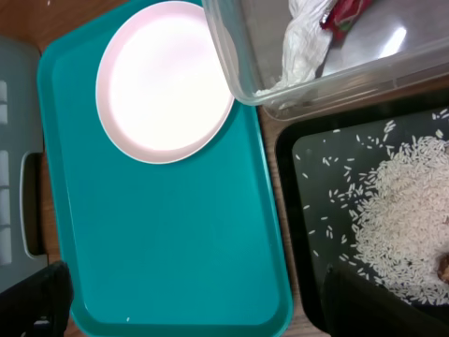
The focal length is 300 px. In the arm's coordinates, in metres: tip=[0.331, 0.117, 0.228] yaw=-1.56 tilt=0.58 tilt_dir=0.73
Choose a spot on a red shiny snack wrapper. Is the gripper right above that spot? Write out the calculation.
Red shiny snack wrapper: pixel (346, 13)
Going straight down, the gripper lands at: (287, 202)
Gap right in the image: about 0.052 m
Gap up in the image: about 0.168 m
Image right, in the arm's axes = (cos(yaw), sin(yaw)) = (cos(-1.56), sin(-1.56)) = (0.011, -1.000)
Image up, in the arm's axes = (-sin(yaw), cos(yaw)) = (1.000, 0.011)
Move = gap right * image right + gap up * image up = 0.052 * (0.011, -1.000) + 0.168 * (1.000, 0.011) = (0.169, -0.050) m
New position = tip + move = (0.331, 0.117) + (0.169, -0.050) = (0.500, 0.067) m
Distance to move = sqrt(0.169^2 + (-0.050)^2) = 0.176 m
Lined up (within 0.02 m)? 0.176 >= 0.02, so no
